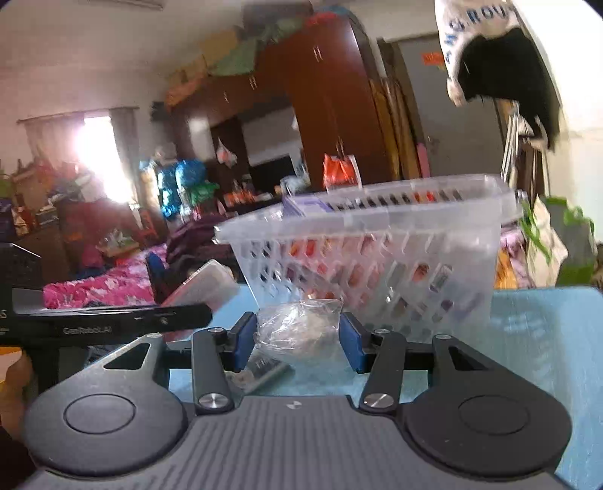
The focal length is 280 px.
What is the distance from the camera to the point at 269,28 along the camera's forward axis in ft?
7.195

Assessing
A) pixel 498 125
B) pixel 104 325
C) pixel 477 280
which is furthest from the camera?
pixel 498 125

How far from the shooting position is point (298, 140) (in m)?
2.976

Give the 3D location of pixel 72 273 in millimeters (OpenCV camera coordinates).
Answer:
(-2370, 226, 2231)

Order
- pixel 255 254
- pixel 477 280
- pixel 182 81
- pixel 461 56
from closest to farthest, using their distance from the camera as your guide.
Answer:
1. pixel 477 280
2. pixel 255 254
3. pixel 461 56
4. pixel 182 81

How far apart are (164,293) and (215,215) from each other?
657mm

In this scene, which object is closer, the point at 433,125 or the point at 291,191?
the point at 433,125

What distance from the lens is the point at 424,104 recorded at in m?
2.104

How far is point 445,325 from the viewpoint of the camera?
0.184 metres

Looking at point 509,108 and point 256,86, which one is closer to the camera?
point 509,108

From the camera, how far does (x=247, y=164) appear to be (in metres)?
3.440

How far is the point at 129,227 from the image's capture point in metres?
2.847

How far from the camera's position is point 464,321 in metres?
0.179

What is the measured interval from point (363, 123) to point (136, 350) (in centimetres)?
246.8

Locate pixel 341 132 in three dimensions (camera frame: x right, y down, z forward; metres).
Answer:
(0.369, -1.056, 2.304)

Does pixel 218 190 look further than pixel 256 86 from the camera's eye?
Yes

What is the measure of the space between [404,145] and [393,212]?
2.565 meters

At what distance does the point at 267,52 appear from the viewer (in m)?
2.325

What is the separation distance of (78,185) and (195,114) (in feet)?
5.471

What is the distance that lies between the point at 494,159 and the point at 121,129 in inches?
172.11

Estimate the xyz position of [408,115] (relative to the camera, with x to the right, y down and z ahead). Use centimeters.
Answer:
(104.0, -130.0, 231.9)

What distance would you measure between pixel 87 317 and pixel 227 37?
3.513 m

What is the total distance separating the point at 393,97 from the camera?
2.281 metres
